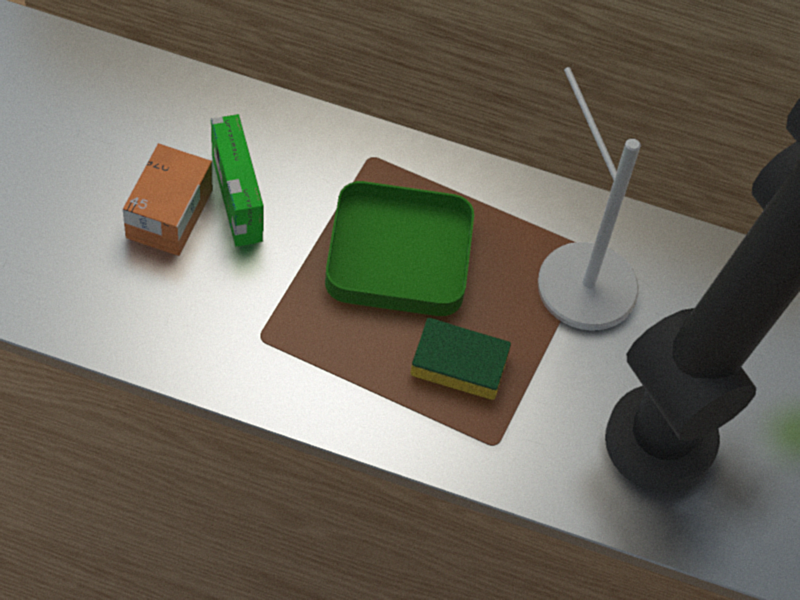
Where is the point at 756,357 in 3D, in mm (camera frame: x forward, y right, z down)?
(2258, 473, 76)

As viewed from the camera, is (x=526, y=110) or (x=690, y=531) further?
(x=526, y=110)

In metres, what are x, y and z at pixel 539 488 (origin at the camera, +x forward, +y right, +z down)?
(2.131, 0.175, 0.236)

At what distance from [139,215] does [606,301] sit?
626 mm

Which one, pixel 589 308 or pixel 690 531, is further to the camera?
pixel 589 308

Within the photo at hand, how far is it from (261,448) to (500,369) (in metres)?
0.77

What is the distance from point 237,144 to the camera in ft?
7.45

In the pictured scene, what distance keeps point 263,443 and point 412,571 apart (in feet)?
1.09

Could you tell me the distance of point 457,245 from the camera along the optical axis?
2.31 meters

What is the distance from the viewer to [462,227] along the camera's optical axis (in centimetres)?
232.5

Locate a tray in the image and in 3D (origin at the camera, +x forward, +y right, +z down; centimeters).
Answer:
(400, 248), at (229.9, 0.1, -7.0)

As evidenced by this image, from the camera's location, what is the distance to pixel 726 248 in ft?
7.70

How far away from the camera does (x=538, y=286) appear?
2280mm

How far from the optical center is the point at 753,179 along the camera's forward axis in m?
2.68

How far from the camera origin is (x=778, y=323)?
2.29m

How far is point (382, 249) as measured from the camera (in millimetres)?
2296

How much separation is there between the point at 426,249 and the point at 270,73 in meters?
0.69

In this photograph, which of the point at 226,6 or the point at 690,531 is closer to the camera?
the point at 690,531
